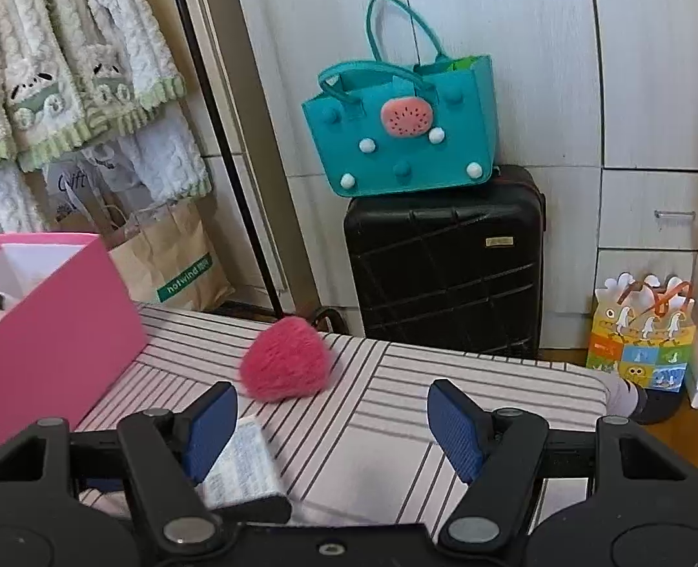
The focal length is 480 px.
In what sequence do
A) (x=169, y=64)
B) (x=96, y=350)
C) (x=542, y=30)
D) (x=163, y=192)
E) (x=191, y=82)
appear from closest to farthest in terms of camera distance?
(x=96, y=350) < (x=542, y=30) < (x=169, y=64) < (x=191, y=82) < (x=163, y=192)

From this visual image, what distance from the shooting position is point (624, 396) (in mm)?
308

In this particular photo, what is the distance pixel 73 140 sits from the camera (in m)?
0.882

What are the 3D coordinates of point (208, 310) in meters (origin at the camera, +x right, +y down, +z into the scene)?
(-0.384, 0.074, 1.286)

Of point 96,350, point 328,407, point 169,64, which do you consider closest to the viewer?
point 328,407

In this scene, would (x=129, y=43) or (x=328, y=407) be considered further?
(x=129, y=43)

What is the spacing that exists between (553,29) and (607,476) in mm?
894

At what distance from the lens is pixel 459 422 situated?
10.8 centimetres

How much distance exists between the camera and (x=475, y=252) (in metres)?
0.797

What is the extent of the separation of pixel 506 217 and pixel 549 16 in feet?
1.279

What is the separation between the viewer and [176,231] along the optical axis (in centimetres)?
119.1

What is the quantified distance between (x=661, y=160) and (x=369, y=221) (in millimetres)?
607

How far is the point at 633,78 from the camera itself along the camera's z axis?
2.386ft

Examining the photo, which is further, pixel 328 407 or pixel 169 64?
pixel 169 64

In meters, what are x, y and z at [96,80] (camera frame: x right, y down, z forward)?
(-0.570, -0.464, 0.916)

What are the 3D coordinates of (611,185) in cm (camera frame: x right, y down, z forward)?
(53.4, -19.8, 86.3)

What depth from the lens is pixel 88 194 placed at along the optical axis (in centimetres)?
145.5

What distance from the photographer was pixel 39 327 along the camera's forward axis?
286 mm

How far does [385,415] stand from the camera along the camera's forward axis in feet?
0.943

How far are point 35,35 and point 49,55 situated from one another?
6.0 cm

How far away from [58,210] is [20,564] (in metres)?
1.648

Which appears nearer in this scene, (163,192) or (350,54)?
(350,54)

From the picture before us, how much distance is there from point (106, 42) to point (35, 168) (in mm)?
347
